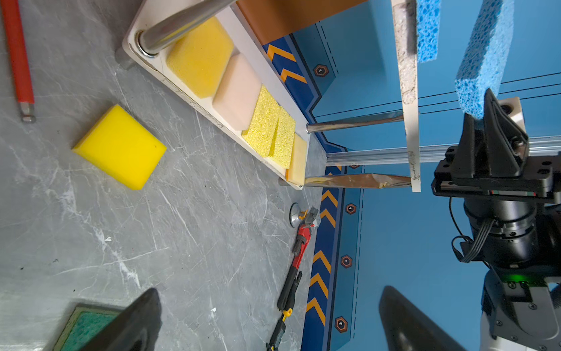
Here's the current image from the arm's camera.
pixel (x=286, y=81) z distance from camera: 0.732 m
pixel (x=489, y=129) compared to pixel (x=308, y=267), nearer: pixel (x=489, y=129)
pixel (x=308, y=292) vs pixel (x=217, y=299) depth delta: 0.429 m
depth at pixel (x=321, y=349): 0.798 m
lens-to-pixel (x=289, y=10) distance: 0.533 m
